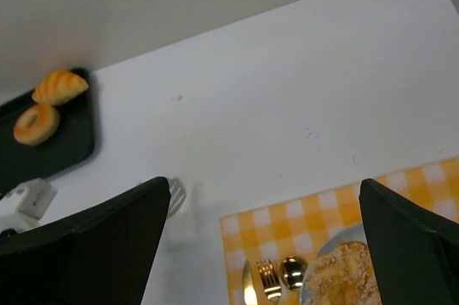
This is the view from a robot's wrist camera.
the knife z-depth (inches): 18.4
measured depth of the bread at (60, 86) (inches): 26.6
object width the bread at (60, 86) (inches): 2.7
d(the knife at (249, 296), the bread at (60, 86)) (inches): 22.1
